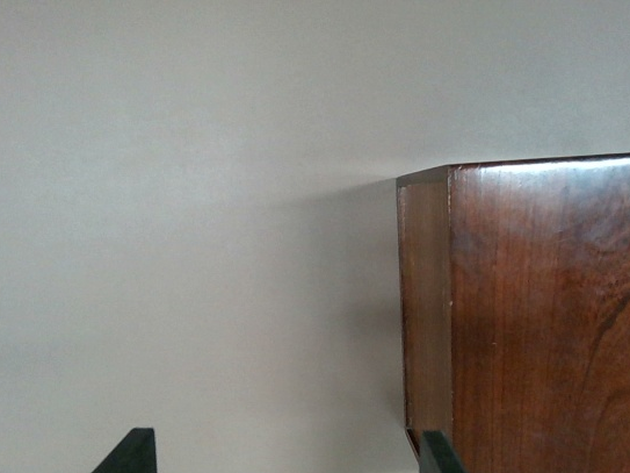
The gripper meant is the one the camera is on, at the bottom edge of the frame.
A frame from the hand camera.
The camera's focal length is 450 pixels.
Operator: What side-to-side motion aligns the claw with the box near <556, 337> (inches)?
Robot: Right by 9 inches
Operator: Suppose you drive the end effector forward by 15 inches. Would you still come up short of the box near <556, 337>?
Robot: No
